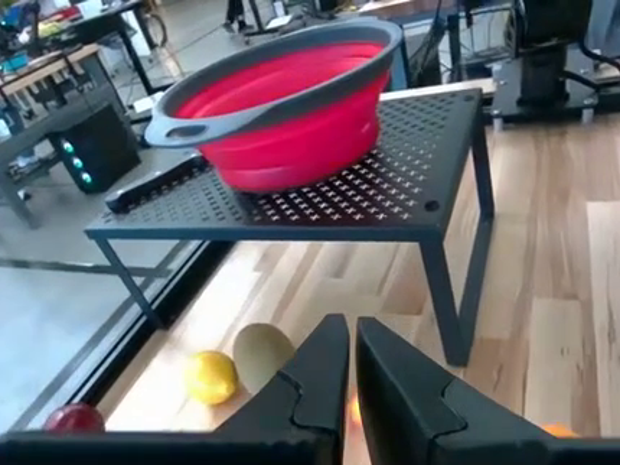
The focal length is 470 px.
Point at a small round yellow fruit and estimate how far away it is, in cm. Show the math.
Pixel: (211, 380)
Endpoints: (211, 351), (211, 405)
Size in the image = 405 − 351 = 54 px
Real size ≈ 4.8 cm
Depth = focal length × real size / size in the image = 470 × 4.8 / 54 = 41.8 cm
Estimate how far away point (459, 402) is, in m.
0.07
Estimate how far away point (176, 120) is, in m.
0.33
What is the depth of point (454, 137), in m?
0.39
